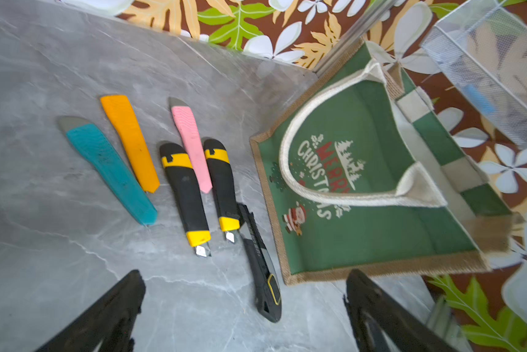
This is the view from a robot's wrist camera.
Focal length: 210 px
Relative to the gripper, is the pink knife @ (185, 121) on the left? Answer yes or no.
Yes.
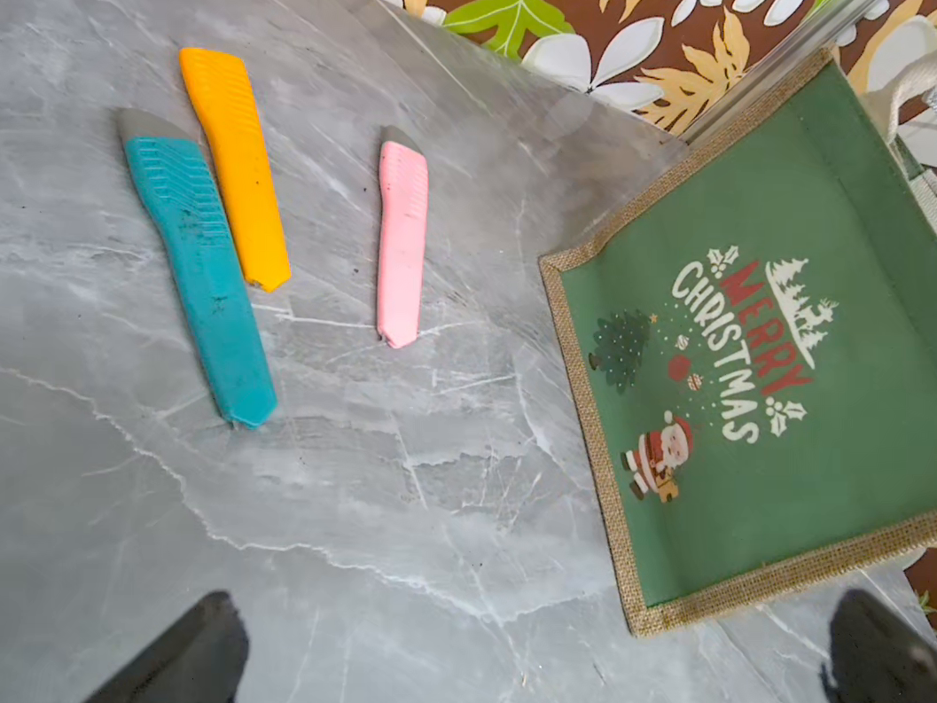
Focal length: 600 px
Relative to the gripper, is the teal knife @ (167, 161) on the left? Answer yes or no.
Yes.
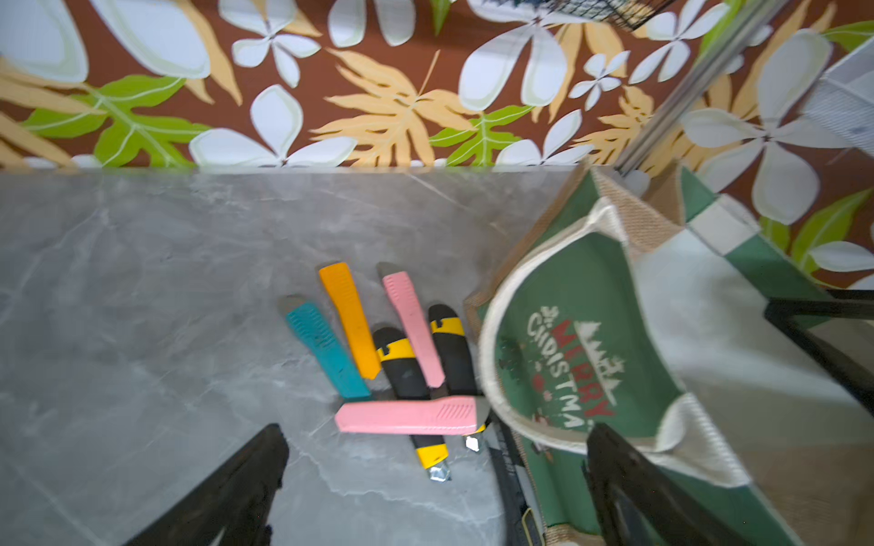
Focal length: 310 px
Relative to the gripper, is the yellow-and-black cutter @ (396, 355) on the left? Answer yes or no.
Yes.
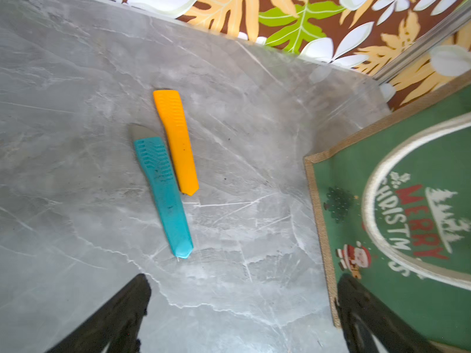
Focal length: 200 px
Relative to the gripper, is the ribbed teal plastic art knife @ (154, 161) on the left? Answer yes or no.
Yes.
